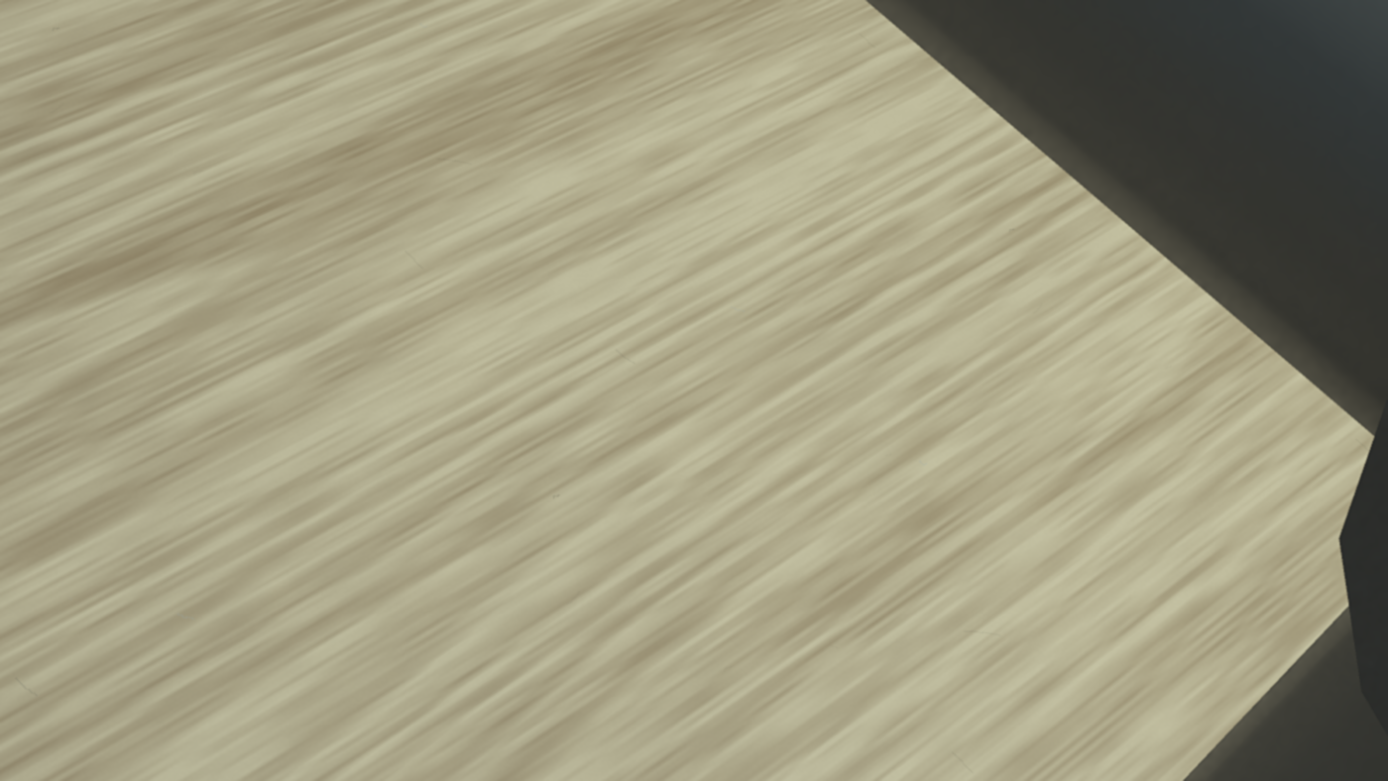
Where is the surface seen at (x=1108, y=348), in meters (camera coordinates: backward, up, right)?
(-0.822, 0.012, 0.118)

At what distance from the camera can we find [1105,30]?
32.9cm

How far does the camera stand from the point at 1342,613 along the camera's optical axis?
1.116 feet

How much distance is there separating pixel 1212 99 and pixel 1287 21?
0.040 feet

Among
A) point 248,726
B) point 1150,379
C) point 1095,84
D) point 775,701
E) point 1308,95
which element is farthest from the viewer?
point 1150,379

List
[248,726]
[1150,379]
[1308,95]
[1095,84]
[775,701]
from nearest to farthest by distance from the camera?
[1308,95] < [1095,84] < [248,726] < [775,701] < [1150,379]

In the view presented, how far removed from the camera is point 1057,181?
0.870 m

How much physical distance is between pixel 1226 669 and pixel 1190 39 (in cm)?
44.7

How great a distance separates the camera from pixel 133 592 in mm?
656

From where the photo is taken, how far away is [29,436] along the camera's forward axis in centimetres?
67.8

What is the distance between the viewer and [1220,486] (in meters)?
0.795

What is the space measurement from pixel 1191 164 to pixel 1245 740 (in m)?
0.070

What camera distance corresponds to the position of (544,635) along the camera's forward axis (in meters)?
0.684

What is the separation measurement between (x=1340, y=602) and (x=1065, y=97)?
46.6 centimetres

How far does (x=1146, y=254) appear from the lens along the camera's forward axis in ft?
2.817

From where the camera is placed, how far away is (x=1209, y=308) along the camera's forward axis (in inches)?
33.44

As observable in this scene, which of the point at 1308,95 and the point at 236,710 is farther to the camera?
the point at 236,710

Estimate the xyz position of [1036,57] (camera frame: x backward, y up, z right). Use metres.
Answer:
(-0.341, 0.039, 0.040)

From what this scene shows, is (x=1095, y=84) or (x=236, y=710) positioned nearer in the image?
(x=1095, y=84)

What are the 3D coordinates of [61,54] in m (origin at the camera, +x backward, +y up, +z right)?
(-0.775, 0.090, -0.169)

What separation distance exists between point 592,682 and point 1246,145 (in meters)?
0.385

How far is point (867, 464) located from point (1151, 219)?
0.424m

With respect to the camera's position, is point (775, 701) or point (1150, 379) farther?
point (1150, 379)
